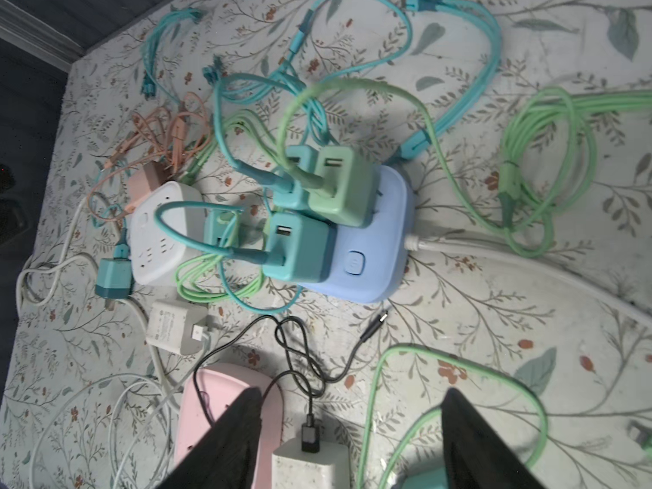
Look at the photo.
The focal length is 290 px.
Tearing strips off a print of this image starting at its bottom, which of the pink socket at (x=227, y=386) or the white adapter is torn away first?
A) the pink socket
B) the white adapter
B
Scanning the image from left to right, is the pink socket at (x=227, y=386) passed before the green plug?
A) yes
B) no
A
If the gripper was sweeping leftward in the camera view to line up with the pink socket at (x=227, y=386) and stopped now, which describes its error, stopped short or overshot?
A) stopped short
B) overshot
A
